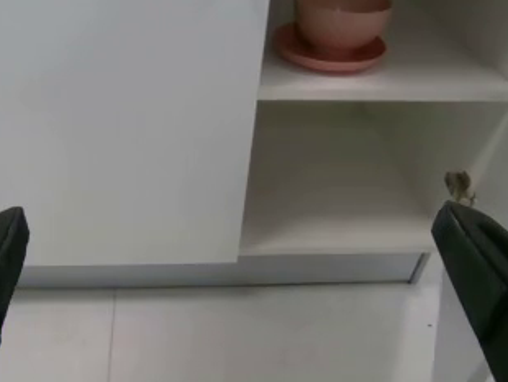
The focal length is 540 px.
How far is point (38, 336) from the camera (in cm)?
90.1
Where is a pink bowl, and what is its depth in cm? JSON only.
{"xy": [341, 20], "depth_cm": 76.3}
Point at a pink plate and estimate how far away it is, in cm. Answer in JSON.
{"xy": [294, 50], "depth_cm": 80.0}
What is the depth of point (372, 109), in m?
1.172
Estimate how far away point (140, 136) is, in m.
0.750
